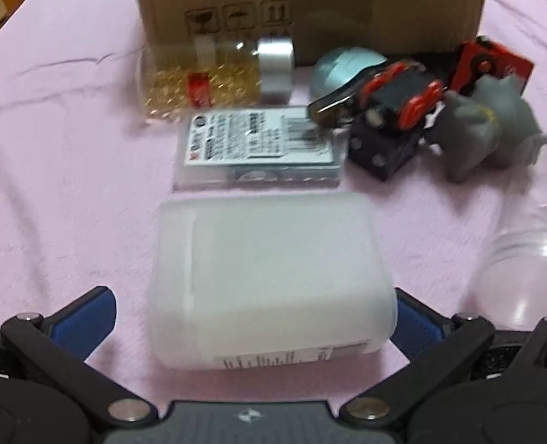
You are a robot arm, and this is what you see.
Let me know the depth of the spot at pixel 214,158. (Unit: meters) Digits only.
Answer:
0.205
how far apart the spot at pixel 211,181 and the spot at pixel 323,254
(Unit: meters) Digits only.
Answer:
0.094
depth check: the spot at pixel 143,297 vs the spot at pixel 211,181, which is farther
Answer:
spot at pixel 211,181
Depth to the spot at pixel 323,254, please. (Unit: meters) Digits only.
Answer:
0.132
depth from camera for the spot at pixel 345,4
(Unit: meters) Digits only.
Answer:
0.234
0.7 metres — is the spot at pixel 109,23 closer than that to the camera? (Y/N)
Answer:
Y
